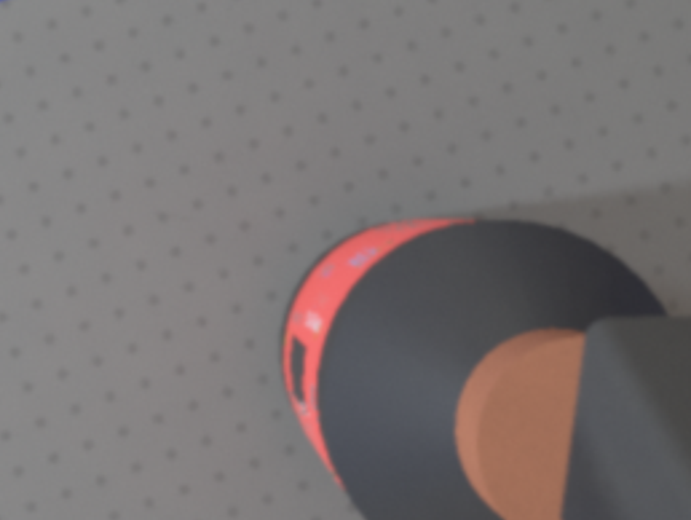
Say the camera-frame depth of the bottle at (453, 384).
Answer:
approximately 20 centimetres
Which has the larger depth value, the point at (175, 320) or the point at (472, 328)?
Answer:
the point at (175, 320)
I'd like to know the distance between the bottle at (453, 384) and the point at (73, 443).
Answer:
approximately 13 centimetres
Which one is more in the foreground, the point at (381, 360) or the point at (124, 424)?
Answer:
the point at (381, 360)
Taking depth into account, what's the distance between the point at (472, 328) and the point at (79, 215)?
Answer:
approximately 13 centimetres
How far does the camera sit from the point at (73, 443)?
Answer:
approximately 30 centimetres
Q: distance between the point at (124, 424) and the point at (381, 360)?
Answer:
approximately 11 centimetres
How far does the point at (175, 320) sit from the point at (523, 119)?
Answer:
approximately 10 centimetres
